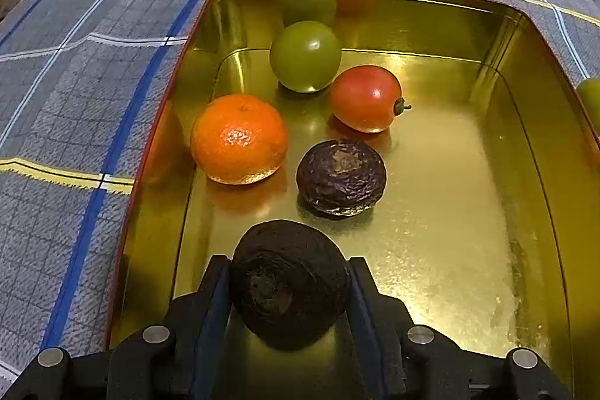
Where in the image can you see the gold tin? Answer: [572, 151]
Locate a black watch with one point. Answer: Black watch not found
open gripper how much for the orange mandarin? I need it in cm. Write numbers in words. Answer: Four centimetres
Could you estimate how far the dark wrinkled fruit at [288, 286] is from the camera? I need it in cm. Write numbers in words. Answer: Ten centimetres
